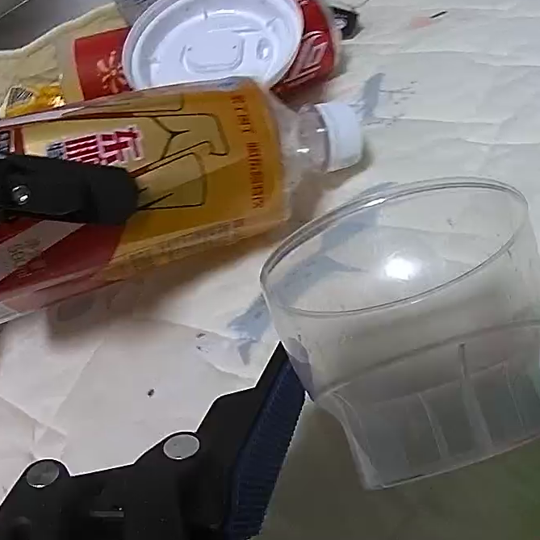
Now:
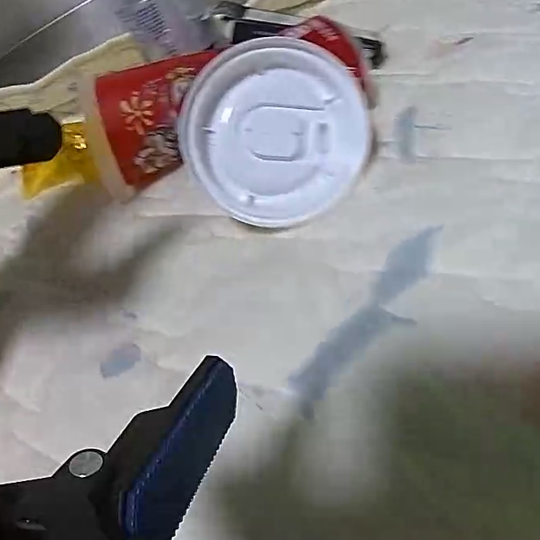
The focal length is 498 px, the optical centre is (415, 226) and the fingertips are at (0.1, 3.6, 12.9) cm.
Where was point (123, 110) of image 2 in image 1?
[100, 69]
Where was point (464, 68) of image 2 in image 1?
[437, 39]
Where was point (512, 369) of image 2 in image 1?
[449, 321]
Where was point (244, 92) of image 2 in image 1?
[193, 25]
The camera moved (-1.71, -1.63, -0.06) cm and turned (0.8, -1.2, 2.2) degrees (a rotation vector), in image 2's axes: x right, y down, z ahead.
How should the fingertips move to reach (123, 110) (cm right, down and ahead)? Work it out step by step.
Same point in image 1: (100, 69)
Lens distortion: too large to triangulate
Depth by eye ~ 25.9 cm
Right of the camera ~ -17.7 cm
Down from the camera ~ -7.1 cm
Offset = (right, down, depth) - fingertips = (-17.7, -7.1, 25.9) - (0.1, 3.6, 12.9) = (-17.8, -10.7, 13.0) cm
Is that point where the fingertips would close? no
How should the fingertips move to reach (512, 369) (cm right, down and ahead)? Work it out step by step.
Same point in image 1: (449, 321)
Lens distortion: small
With the camera's turn undone = (449, 321) rotated by (-0.8, 1.2, -2.2) degrees = (463, 327)
Disparity in x = 463 - 512 = -49 px
Pixels from centre = 463 - 415 = 48 px
Depth = (focal length * move right - pixels from centre * move ahead) / disparity = (498 * (-1.71) - 48 * (-0.06)) / (-49) = (-851.58 - (-2.88)) / (-49) = -848.7 / (-49) = 17.3 cm
Right of the camera ~ 3.5 cm
Down from the camera ~ 5.2 cm
Offset = (right, down, depth) - fingertips = (3.5, 5.2, 17.3) - (0.1, 3.6, 12.9) = (3.4, 1.6, 4.4) cm
Is that point where the fingertips would close? no
